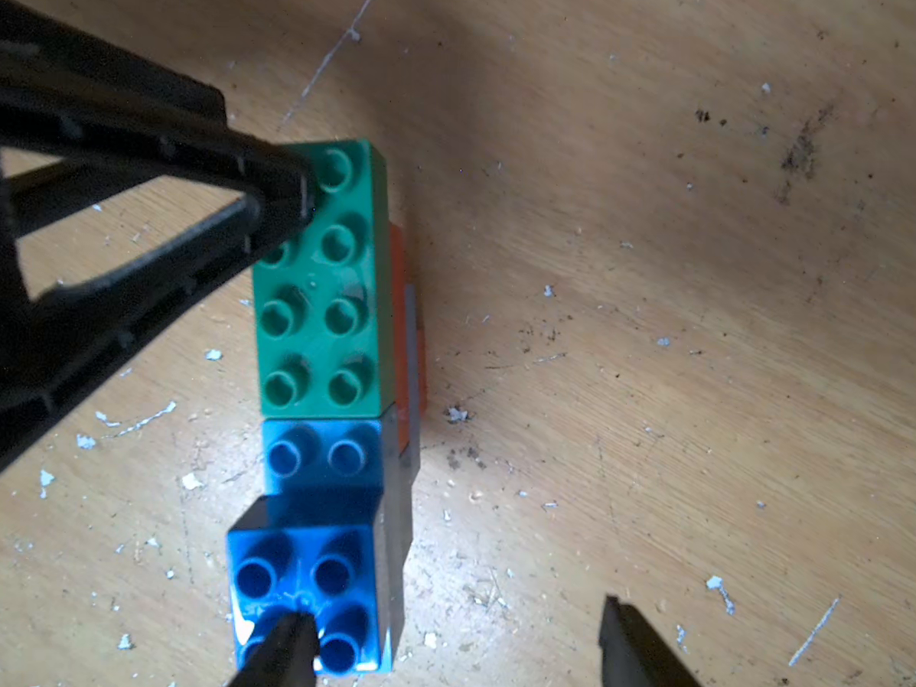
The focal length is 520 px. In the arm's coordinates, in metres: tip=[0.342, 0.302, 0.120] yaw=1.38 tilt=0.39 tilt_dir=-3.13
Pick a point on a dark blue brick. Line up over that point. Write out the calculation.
Dark blue brick: pixel (307, 588)
Spot straight below the gripper: (467, 459)
Gap right in the picture ≈ -0.031 m
Gap up in the picture ≈ 0.001 m
Picture right, in the arm's axes = (cos(yaw), sin(yaw)) = (cos(1.38), sin(1.38)) = (0.190, 0.982)
Picture up, in the arm's axes = (-sin(yaw), cos(yaw)) = (-0.982, 0.190)
Move = gap right × picture right + gap up × picture up = -0.031 × (0.190, 0.982) + 0.001 × (-0.982, 0.190) = (-0.007, -0.030) m
New position = tip + move = (0.342, 0.302) + (-0.007, -0.030) = (0.335, 0.272) m
Distance to move = √((-0.007)² + (-0.030)²) = 0.031 m
Lined up before the move (within 0.02 m)? 0.031 ≥ 0.02, so no
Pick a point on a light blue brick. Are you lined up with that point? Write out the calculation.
Light blue brick: pixel (321, 455)
Spot straight below the gripper: (467, 459)
Gap right in the picture ≈ -0.033 m
Gap up in the picture ≈ 0.023 m
Picture right, in the arm's axes = (cos(yaw), sin(yaw)) = (cos(1.38), sin(1.38)) = (0.190, 0.982)
Picture up, in the arm's axes = (-sin(yaw), cos(yaw)) = (-0.982, 0.190)
Move = gap right × picture right + gap up × picture up = -0.033 × (0.190, 0.982) + 0.023 × (-0.982, 0.190) = (-0.029, -0.028) m
New position = tip + move = (0.342, 0.302) + (-0.029, -0.028) = (0.313, 0.274) m
Distance to move = √((-0.029)² + (-0.028)²) = 0.040 m
Lined up (within 0.02 m)? 0.040 ≥ 0.02, so no
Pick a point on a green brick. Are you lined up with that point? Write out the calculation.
Green brick: pixel (321, 287)
Spot straight below the gripper: (467, 459)
Gap right in the picture ≈ -0.033 m
Gap up in the picture ≈ 0.061 m
Picture right, in the arm's axes = (cos(yaw), sin(yaw)) = (cos(1.38), sin(1.38)) = (0.190, 0.982)
Picture up, in the arm's axes = (-sin(yaw), cos(yaw)) = (-0.982, 0.190)
Move = gap right × picture right + gap up × picture up = -0.033 × (0.190, 0.982) + 0.061 × (-0.982, 0.190) = (-0.066, -0.021) m
New position = tip + move = (0.342, 0.302) + (-0.066, -0.021) = (0.276, 0.281) m
Distance to move = √((-0.066)² + (-0.021)²) = 0.069 m
Lined up (within 0.02 m)? 0.069 ≥ 0.02, so no
